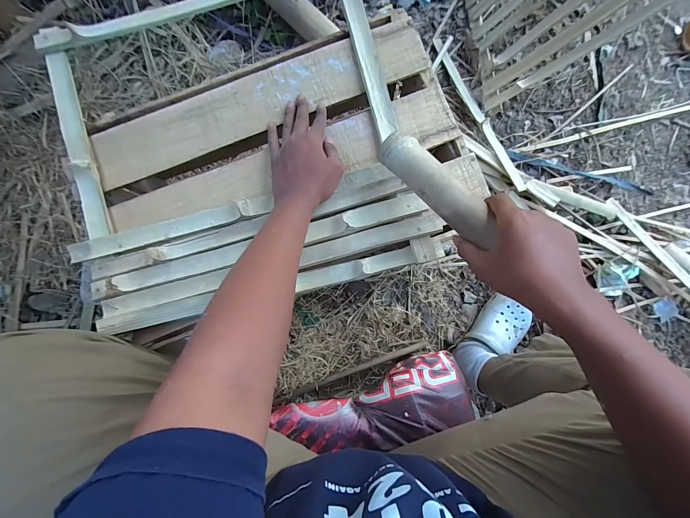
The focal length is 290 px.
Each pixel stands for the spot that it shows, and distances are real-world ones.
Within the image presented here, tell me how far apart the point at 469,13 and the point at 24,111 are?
126.0 cm

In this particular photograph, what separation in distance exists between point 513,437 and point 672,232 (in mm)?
788

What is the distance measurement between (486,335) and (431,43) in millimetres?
793

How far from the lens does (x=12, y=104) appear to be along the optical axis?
2.627ft

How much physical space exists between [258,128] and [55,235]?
73.4 cm

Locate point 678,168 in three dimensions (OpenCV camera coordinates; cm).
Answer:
(87.3, -23.7, 77.0)

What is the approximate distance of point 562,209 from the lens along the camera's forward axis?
757 mm

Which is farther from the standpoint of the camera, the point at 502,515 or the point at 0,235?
the point at 0,235

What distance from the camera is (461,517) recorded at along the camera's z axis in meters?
0.240

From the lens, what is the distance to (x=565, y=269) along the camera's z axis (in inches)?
10.62

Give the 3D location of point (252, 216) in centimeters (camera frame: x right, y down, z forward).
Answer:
(-13.7, -6.3, 43.6)

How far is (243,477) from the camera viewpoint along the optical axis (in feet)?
0.594

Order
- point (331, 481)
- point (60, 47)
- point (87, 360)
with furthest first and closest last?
point (60, 47) → point (87, 360) → point (331, 481)

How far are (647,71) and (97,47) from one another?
148.8 cm

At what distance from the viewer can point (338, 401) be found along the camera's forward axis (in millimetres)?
520

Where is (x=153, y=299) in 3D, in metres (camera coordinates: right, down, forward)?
(-0.276, 0.059, 0.425)

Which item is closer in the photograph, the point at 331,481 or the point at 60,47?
the point at 331,481

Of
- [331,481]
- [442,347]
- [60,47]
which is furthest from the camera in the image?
[442,347]

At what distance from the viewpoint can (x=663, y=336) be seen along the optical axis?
0.733 m

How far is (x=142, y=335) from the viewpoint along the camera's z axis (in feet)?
1.448

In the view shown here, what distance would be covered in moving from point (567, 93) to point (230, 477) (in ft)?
3.514

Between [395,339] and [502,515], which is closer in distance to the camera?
[502,515]

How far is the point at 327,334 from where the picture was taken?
29.82 inches
